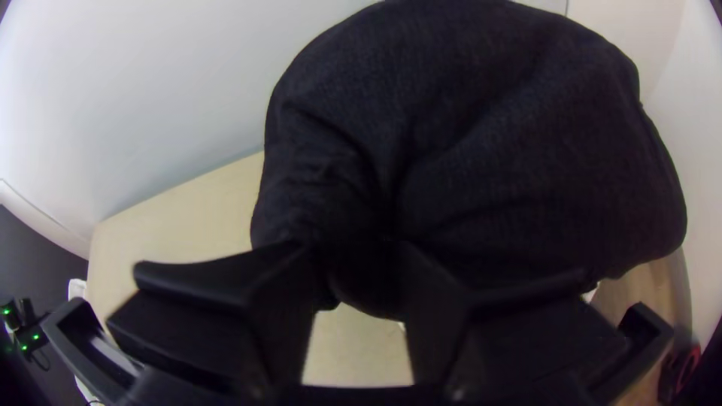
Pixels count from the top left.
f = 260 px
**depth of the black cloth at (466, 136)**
The black cloth at (466, 136) sits about 0.105 m away.

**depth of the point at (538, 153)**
The point at (538, 153) sits about 0.090 m away.

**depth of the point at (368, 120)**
The point at (368, 120) sits about 0.116 m away.

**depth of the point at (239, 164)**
The point at (239, 164) sits about 0.415 m away.

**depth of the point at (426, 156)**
The point at (426, 156) sits about 0.112 m away.

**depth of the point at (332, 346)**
The point at (332, 346) sits about 0.237 m away.

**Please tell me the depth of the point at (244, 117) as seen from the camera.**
0.410 m from the camera.

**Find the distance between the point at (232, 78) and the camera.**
About 0.344 m from the camera.

